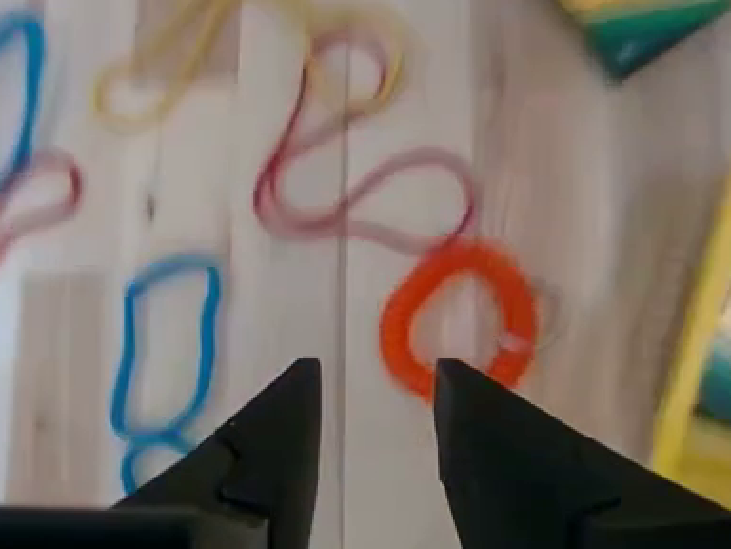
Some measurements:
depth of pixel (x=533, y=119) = 216mm.
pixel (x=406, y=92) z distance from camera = 224mm.
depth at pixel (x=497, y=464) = 78mm.
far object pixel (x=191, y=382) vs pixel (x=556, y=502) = Pixel (x=191, y=382).
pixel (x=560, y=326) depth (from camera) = 206mm.
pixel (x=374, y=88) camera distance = 226mm.
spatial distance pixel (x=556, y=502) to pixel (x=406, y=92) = 184mm.
